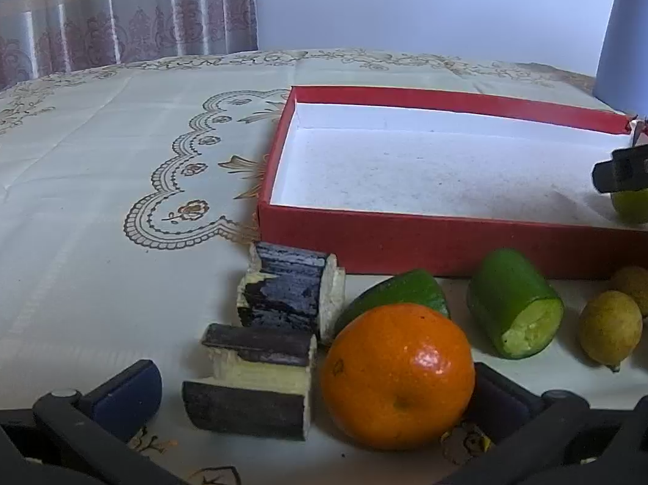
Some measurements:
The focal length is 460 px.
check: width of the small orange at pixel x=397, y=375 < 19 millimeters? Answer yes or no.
No.
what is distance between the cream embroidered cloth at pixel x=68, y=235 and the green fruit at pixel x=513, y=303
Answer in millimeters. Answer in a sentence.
The direct distance between the cream embroidered cloth at pixel x=68, y=235 and the green fruit at pixel x=513, y=303 works out to 224 millimeters.
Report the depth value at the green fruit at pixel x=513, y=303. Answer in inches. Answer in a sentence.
The green fruit at pixel x=513, y=303 lies at roughly 5.9 inches from the camera.
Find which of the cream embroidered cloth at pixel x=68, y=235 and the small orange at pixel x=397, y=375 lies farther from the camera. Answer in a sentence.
Between the cream embroidered cloth at pixel x=68, y=235 and the small orange at pixel x=397, y=375, the one lying at greater depth is the cream embroidered cloth.
